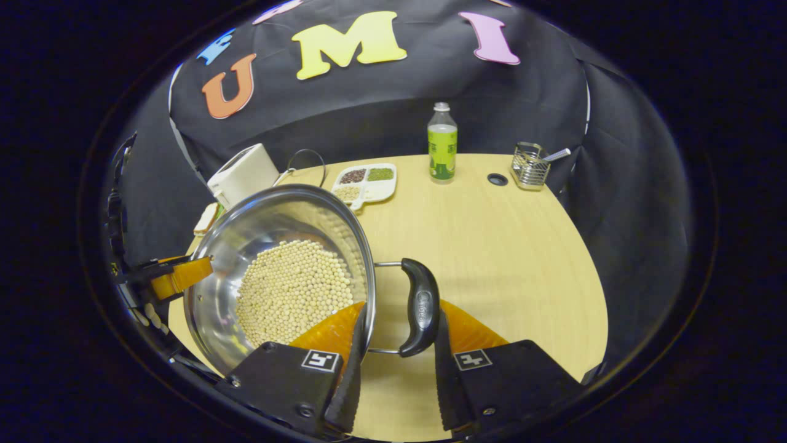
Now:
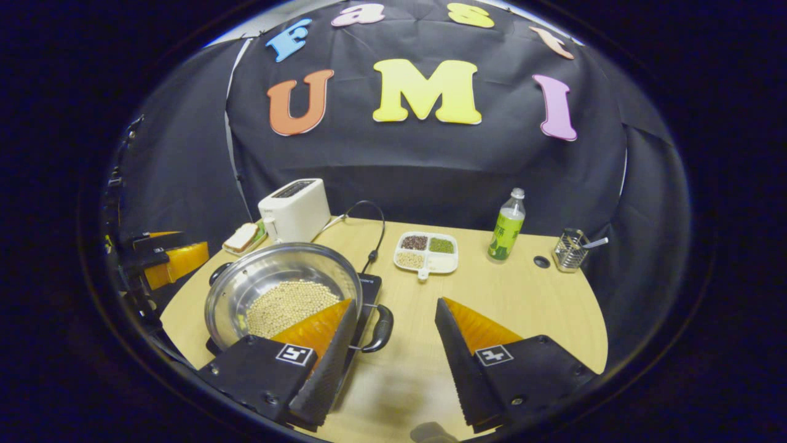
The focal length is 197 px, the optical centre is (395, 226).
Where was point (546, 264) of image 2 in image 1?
[503, 182]
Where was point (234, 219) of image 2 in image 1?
[203, 206]
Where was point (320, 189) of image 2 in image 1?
[261, 152]
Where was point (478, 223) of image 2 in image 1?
[421, 149]
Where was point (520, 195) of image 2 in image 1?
[444, 108]
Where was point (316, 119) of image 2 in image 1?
[248, 95]
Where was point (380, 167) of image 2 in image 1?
[313, 117]
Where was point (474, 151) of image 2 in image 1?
[403, 82]
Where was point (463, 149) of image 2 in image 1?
[391, 82]
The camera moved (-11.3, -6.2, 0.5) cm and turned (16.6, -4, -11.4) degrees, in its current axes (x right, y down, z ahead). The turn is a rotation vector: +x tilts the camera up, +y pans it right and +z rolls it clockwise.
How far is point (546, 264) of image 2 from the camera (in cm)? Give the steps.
Same point in image 1: (503, 182)
Lens distortion: too large to triangulate
Depth by eye ≈ 43.3 cm
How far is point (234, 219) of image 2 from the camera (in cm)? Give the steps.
Same point in image 1: (203, 206)
Lens distortion: too large to triangulate
Depth by eye ≈ 64.5 cm
